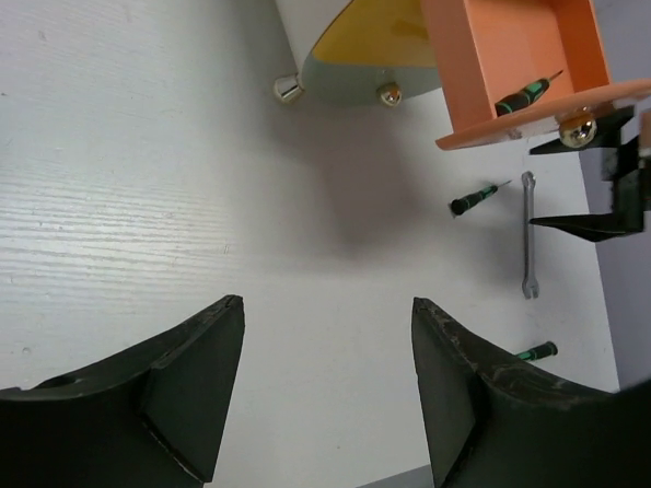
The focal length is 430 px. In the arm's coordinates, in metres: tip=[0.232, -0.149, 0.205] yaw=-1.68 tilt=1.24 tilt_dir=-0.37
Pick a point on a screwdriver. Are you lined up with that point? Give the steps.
Screwdriver: at (521, 96)
Where the gripper would land, going straight down: (167, 339)
Error right in the image ≈ 0.153 m
Error up in the image ≈ 0.151 m
Image right, in the arm's axes = (cos(yaw), sin(yaw)) = (cos(-1.68), sin(-1.68)) = (-0.109, -0.994)
Image up, in the arm's axes = (-sin(yaw), cos(yaw)) = (0.994, -0.109)
Move = error right × image right + error up × image up = 0.153 × (-0.109, -0.994) + 0.151 × (0.994, -0.109) = (0.133, -0.169) m
New position = tip + move = (0.232, -0.149) + (0.133, -0.169) = (0.365, -0.318) m
Distance to move = √(0.133² + (-0.169)²) = 0.215 m
Lined up (within 0.02 m)? 0.215 ≥ 0.02, so no
